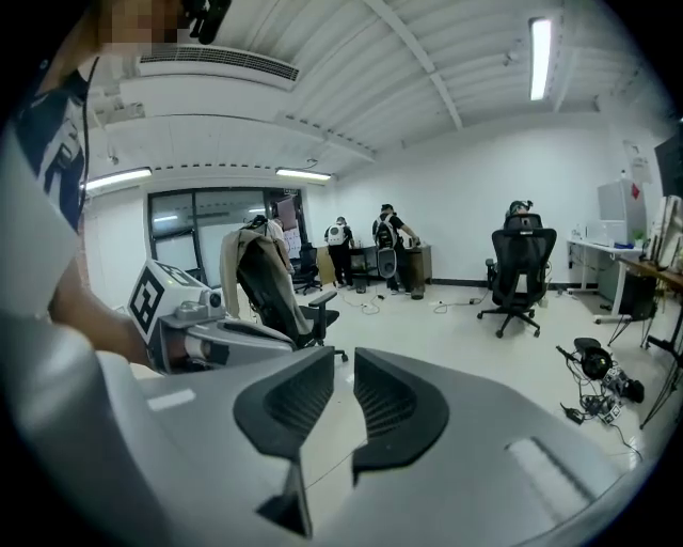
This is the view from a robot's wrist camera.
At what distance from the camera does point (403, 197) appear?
2.82 metres

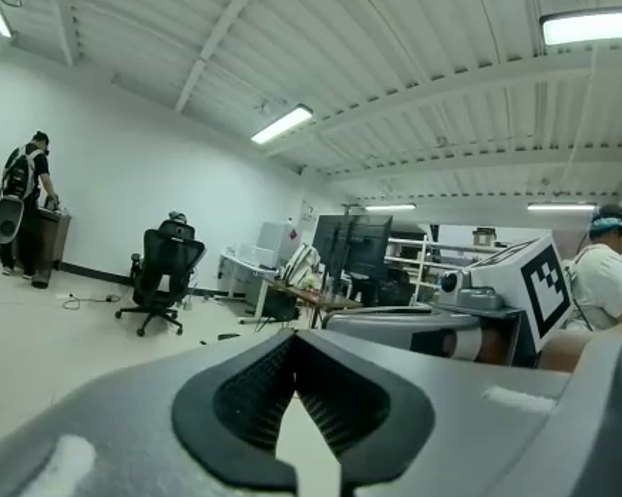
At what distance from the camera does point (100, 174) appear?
1.92 metres

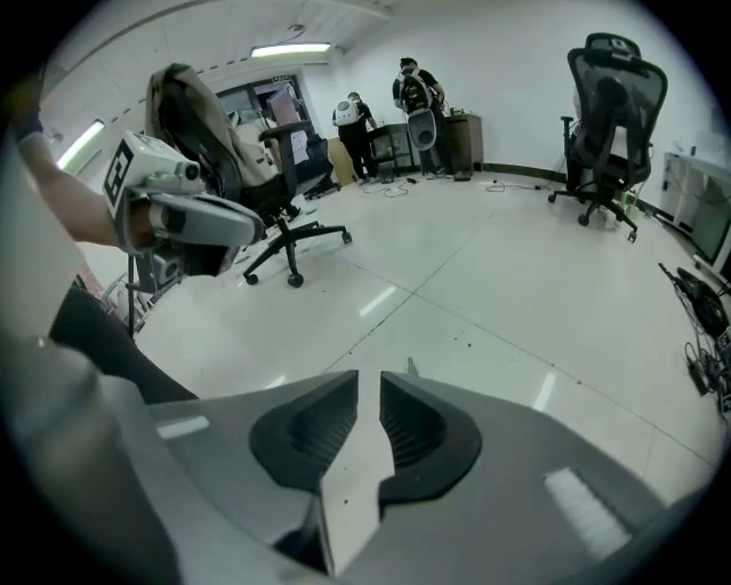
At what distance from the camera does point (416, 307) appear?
0.48 metres

